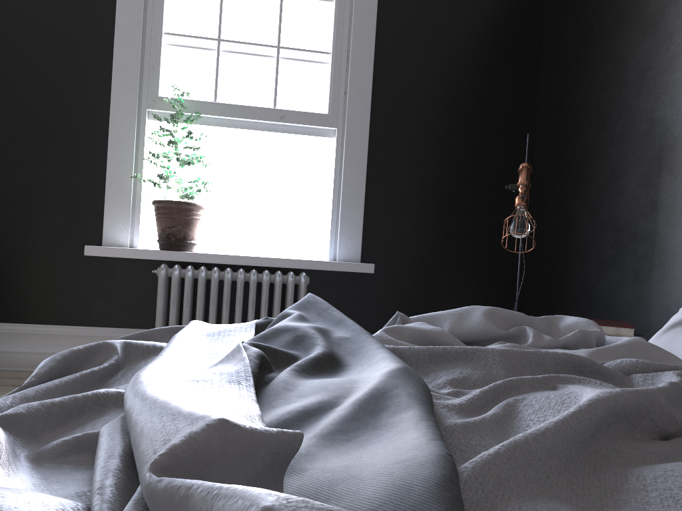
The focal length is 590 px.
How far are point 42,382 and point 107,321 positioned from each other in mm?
3249

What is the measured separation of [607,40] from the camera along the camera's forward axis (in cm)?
386

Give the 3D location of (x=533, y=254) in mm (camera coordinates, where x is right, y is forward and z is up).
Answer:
(1521, 4676, 101)

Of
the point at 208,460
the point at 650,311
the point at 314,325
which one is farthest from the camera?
the point at 650,311

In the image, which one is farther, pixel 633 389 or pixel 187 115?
pixel 187 115

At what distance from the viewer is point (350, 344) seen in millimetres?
1426

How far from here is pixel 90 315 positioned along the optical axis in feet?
13.9

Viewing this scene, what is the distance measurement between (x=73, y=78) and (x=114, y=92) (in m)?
0.36

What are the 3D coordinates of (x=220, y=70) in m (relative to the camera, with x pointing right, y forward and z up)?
(-0.87, 4.27, 1.42)

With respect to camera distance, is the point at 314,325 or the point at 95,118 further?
the point at 95,118

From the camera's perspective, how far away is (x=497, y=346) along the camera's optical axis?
5.15 ft

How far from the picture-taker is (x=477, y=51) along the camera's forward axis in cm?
466

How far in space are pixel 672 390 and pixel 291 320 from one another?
876 millimetres

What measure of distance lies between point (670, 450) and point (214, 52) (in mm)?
4050

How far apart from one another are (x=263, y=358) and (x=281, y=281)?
2.93 m

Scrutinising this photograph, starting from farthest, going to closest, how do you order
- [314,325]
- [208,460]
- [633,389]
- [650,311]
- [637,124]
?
[637,124] > [650,311] > [314,325] > [633,389] > [208,460]

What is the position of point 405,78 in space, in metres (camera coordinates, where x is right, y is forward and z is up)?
(0.50, 4.58, 1.47)

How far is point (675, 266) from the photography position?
312cm

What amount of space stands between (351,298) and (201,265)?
1.16m

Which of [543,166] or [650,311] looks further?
[543,166]

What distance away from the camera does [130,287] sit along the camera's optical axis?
169 inches

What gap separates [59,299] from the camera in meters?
4.22

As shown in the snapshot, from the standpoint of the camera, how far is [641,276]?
3383mm
